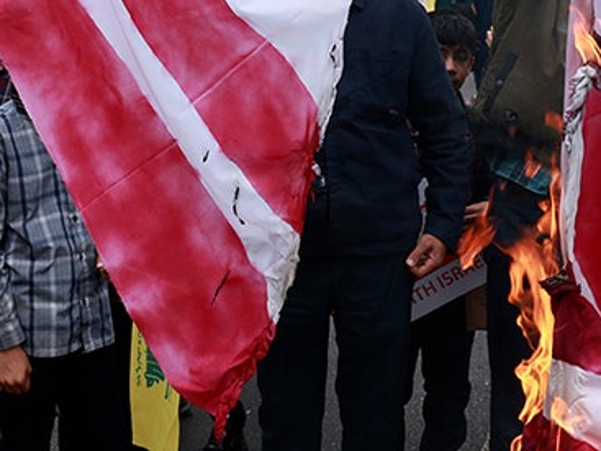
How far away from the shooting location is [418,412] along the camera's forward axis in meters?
5.67

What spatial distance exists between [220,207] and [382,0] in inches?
74.7

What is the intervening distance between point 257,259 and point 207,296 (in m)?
0.11

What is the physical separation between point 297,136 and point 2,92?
208cm

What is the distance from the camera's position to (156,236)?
2156 millimetres

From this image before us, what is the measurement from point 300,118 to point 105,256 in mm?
406

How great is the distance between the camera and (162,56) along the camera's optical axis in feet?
7.13

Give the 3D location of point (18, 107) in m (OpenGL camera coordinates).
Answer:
(-0.81, 0.34, -3.56)

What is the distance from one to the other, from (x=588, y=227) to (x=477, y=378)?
4.15m

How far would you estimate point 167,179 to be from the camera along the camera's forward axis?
217 cm

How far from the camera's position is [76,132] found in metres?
2.21

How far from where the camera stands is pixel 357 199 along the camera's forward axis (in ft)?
12.5

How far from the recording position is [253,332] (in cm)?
212

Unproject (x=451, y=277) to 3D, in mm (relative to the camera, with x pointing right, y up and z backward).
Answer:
(514, -178, -4525)

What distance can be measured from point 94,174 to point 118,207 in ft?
0.25

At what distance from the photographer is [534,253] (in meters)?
2.64

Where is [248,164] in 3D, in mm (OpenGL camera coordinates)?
(-90, 102, -2132)

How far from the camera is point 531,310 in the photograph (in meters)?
2.55
